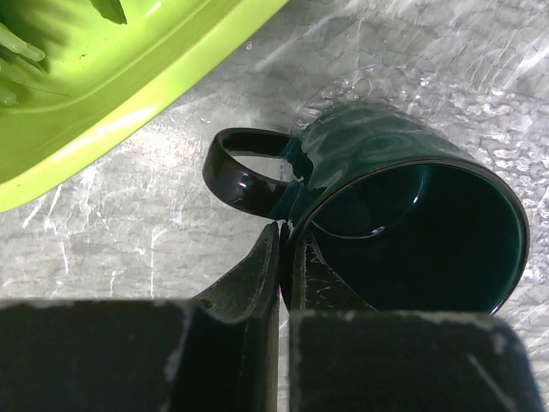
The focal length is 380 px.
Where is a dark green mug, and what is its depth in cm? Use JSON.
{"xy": [422, 231], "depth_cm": 19.5}
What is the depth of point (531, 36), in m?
0.199
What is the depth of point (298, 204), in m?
0.132
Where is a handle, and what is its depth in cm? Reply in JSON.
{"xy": [246, 190], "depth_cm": 13.3}
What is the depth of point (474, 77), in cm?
20.3
